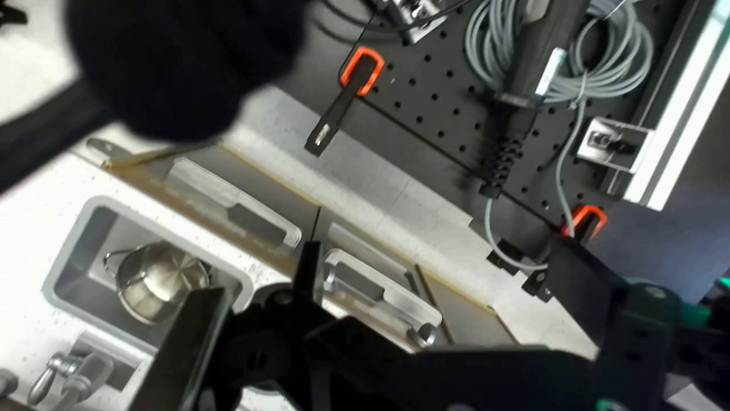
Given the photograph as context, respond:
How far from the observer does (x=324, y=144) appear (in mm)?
377

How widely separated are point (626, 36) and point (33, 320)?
79.0cm

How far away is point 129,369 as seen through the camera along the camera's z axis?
2.025 ft

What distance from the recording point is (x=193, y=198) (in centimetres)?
63.4

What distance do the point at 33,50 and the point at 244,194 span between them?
0.787 meters

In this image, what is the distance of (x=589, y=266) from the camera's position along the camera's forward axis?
0.439ft

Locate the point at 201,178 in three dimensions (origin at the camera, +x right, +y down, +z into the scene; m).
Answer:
(-0.264, -0.045, 0.679)

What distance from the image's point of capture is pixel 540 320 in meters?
1.265

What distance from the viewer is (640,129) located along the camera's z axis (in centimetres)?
37.0

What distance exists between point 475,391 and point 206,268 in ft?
2.017

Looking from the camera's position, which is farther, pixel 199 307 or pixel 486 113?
pixel 486 113

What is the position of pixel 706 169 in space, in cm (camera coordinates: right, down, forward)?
(34.4, -3.7, 42.1)

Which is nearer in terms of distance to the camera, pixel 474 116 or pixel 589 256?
pixel 589 256

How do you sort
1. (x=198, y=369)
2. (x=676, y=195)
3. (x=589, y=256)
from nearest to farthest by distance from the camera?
(x=198, y=369)
(x=589, y=256)
(x=676, y=195)

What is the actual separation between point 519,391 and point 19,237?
69.1 centimetres

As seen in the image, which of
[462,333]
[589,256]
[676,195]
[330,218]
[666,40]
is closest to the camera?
[589,256]

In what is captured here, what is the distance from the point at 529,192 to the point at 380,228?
0.796 m

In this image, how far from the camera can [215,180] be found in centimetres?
68.2

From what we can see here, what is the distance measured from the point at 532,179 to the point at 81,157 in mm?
553

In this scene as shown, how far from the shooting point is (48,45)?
3.362 feet

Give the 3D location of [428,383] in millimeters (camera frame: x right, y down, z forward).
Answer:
(11, 32, 74)

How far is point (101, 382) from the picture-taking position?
593 millimetres

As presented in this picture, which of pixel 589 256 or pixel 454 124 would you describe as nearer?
pixel 589 256
